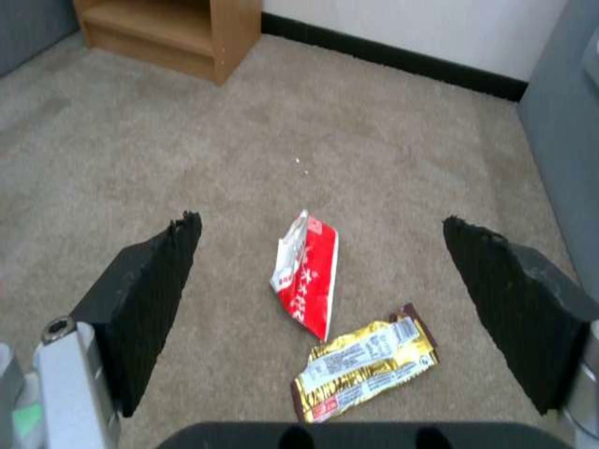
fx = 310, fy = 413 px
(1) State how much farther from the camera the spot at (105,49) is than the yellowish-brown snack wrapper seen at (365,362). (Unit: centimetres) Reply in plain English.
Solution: The additional distance from the camera to the spot at (105,49), beyond the yellowish-brown snack wrapper seen at (365,362), is 42.5cm.
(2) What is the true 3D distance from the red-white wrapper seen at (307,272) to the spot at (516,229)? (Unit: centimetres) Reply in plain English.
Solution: The straight-line distance between the red-white wrapper seen at (307,272) and the spot at (516,229) is 43.8cm.
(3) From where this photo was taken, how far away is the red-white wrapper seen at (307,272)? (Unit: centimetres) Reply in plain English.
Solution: By my estimate, the red-white wrapper seen at (307,272) is 46.5cm from the camera.
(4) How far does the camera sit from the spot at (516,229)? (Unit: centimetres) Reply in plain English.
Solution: The camera is separated from the spot at (516,229) by 59.8cm.
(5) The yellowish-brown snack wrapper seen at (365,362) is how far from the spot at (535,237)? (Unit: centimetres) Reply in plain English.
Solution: As the crow flies, the spot at (535,237) to the yellowish-brown snack wrapper seen at (365,362) is 43.3cm.
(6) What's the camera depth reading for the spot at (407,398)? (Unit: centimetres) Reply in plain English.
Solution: The camera is separated from the spot at (407,398) by 39.5cm.
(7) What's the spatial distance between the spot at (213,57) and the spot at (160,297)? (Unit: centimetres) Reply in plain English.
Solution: The Euclidean distance from the spot at (213,57) to the spot at (160,297) measures 75.8cm.
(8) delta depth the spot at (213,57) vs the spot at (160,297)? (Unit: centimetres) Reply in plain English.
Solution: Measured from the camera, the spot at (213,57) sits behind the spot at (160,297) by 65.9cm.
